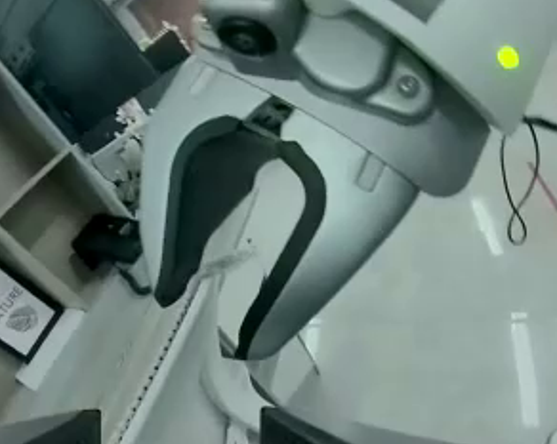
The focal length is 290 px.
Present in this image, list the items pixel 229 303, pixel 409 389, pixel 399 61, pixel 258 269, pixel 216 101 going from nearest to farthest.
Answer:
pixel 399 61
pixel 216 101
pixel 229 303
pixel 258 269
pixel 409 389

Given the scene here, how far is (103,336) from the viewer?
0.422m

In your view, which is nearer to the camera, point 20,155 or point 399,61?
point 399,61

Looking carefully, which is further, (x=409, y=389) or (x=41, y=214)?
(x=409, y=389)

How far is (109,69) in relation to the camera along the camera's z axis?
0.857 metres

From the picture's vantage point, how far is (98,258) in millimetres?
603

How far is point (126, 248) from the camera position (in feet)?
1.864

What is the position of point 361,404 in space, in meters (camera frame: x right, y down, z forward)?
(0.294, 0.566, 0.830)

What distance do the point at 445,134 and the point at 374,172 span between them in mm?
31

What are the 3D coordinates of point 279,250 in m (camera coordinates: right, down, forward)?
(0.008, 0.153, 1.572)

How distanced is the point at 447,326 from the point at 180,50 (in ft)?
8.602

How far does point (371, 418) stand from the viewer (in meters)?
0.788

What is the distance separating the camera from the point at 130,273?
1.767 ft

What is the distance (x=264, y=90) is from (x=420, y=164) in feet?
0.224

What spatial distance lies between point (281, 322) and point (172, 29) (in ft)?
8.980

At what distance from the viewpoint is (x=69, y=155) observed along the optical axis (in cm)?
55.3

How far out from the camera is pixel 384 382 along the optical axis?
0.864 metres

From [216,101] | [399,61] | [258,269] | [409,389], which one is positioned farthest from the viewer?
[409,389]

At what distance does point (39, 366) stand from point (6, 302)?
0.161 m

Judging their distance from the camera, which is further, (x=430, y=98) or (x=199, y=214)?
(x=199, y=214)

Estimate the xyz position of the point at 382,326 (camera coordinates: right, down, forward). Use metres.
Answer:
(0.387, 0.363, 1.014)

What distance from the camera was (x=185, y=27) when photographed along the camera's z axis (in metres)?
4.691

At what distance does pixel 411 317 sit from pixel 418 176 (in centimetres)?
104.2
